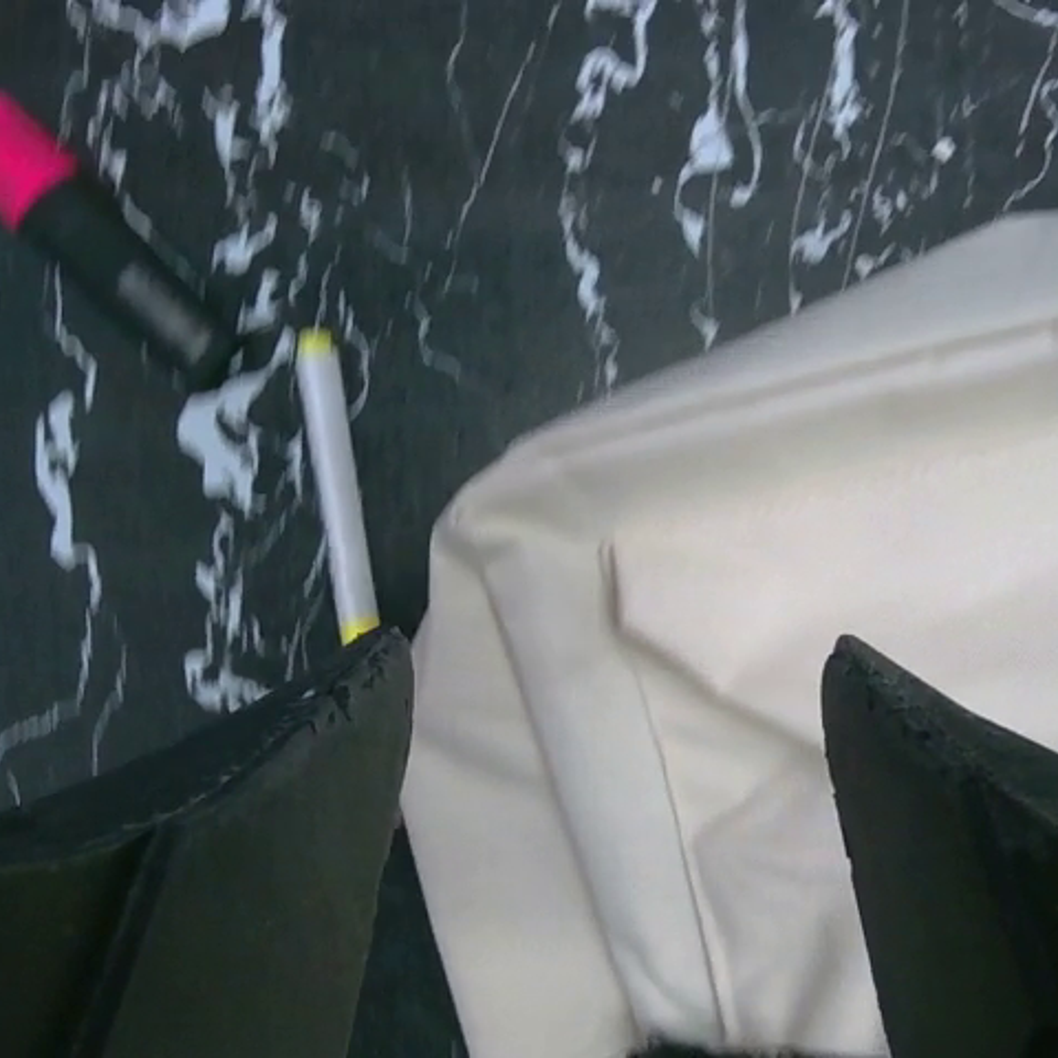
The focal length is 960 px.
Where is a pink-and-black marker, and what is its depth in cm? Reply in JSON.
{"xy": [51, 203], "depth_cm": 29.0}
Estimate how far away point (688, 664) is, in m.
0.245
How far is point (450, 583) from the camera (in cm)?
25.2
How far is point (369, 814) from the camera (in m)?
0.125
